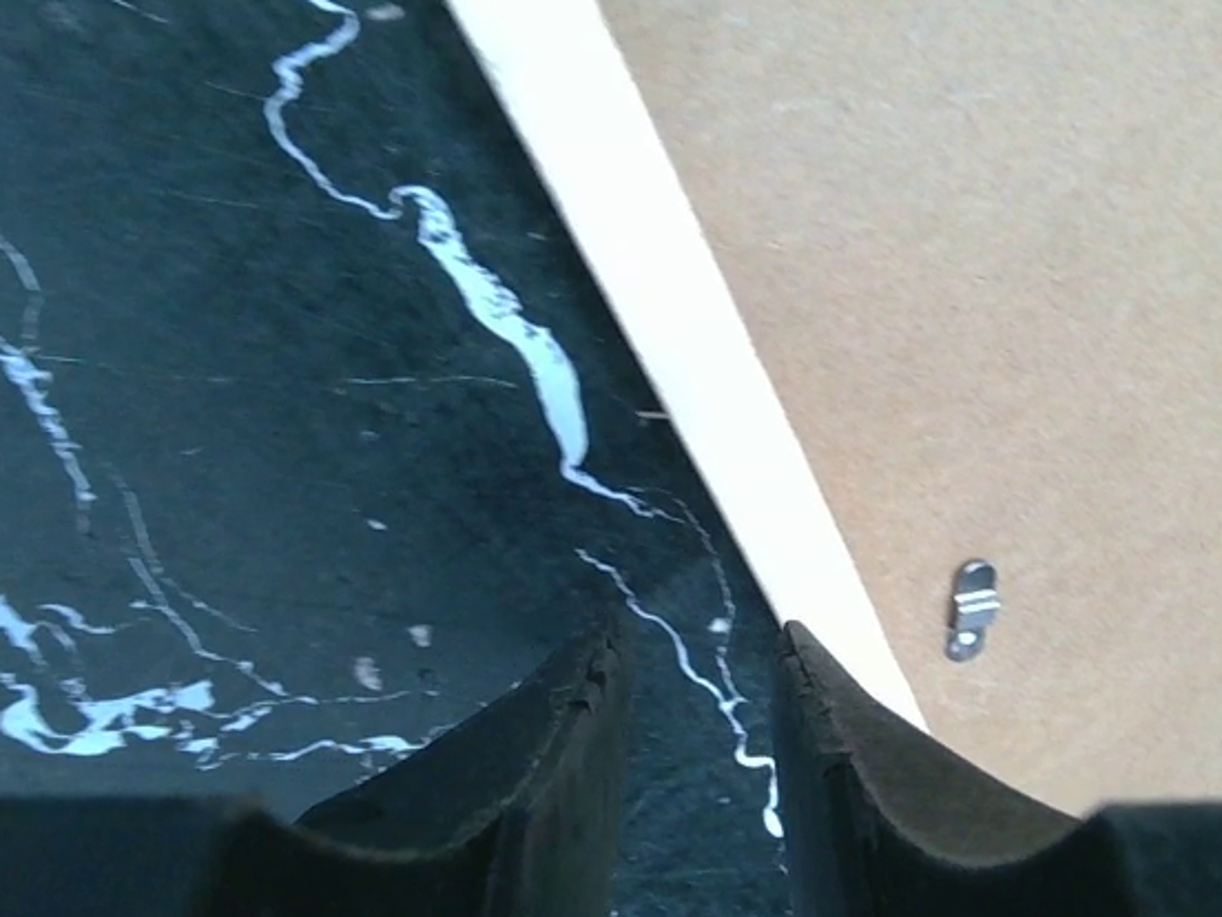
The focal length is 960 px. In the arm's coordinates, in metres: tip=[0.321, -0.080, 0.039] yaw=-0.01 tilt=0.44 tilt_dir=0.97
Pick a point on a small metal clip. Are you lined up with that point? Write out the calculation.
Small metal clip: pixel (972, 590)
Going straight down, the gripper lands at: (665, 558)
Offset right in the image: about 0.055 m
Offset up in the image: about -0.009 m
Image right, in the arm's axes = (cos(yaw), sin(yaw)) = (cos(-0.01), sin(-0.01)) = (1.000, -0.010)
Image up, in the arm's axes = (-sin(yaw), cos(yaw)) = (0.010, 1.000)
Move = offset right * image right + offset up * image up = 0.055 * (1.000, -0.010) + (-0.009) * (0.010, 1.000) = (0.055, -0.010) m
New position = tip + move = (0.321, -0.080) + (0.055, -0.010) = (0.376, -0.090) m
Length of the move = sqrt(0.055^2 + (-0.010)^2) = 0.056 m
Lined up (within 0.02 m)? 0.056 >= 0.02, so no
